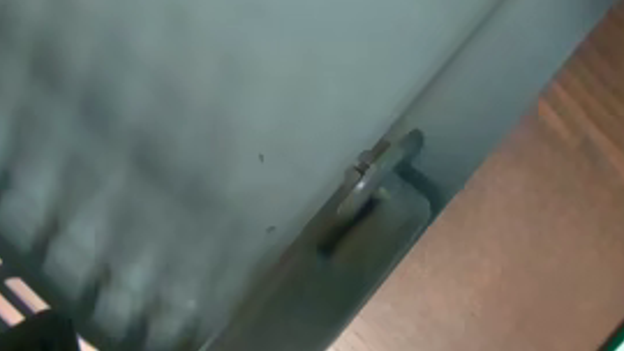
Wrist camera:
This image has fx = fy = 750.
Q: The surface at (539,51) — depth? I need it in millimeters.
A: I'd estimate 179 mm.
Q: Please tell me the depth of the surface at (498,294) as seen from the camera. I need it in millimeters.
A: Roughly 399 mm from the viewpoint.
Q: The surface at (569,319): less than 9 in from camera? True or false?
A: false
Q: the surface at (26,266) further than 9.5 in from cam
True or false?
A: true
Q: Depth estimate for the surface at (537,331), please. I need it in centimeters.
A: Around 39.5 cm.
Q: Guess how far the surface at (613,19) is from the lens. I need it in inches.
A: The camera is 16.0 in from the surface at (613,19).
